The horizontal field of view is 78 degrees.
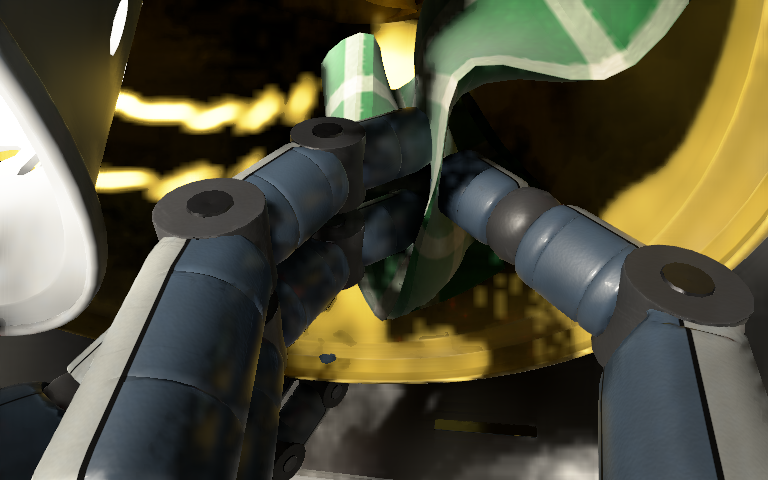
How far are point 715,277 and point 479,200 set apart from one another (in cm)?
4.7

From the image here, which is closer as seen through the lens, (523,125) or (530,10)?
(530,10)

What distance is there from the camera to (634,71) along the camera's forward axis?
0.143 metres

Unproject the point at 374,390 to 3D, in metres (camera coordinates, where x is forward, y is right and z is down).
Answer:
(0.309, -0.006, 0.098)

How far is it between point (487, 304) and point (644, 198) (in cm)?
6.8

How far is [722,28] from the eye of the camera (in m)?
0.094

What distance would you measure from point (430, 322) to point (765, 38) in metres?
0.136

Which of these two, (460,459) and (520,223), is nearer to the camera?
(520,223)

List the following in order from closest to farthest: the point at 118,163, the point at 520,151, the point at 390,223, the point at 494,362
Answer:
the point at 390,223 → the point at 494,362 → the point at 520,151 → the point at 118,163

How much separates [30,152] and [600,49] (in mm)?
197

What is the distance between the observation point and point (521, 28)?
0.104 meters

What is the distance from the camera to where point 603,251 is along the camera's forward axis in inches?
3.43

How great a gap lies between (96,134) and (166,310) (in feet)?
0.269

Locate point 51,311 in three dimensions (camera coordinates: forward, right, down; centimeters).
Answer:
(14.3, -10.0, 2.2)

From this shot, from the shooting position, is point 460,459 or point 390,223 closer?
point 390,223

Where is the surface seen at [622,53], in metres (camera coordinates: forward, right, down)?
(0.090, 0.046, -0.036)

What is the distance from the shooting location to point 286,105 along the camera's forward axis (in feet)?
0.981

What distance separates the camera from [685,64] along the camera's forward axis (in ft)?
0.371

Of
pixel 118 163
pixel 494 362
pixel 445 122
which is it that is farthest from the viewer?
pixel 118 163

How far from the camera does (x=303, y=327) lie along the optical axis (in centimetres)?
9.9

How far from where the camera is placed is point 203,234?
0.228 feet

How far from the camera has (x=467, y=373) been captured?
176 millimetres
